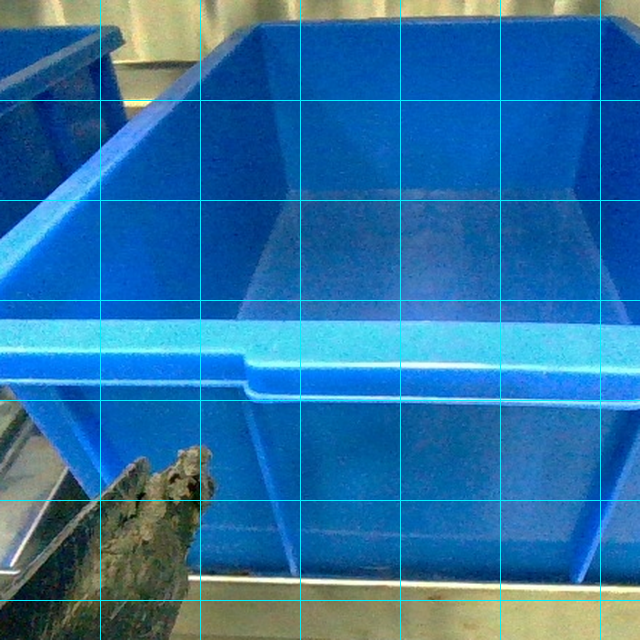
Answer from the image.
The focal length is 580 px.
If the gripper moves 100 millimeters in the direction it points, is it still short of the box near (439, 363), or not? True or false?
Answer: false
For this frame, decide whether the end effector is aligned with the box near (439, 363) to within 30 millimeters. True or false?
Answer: true
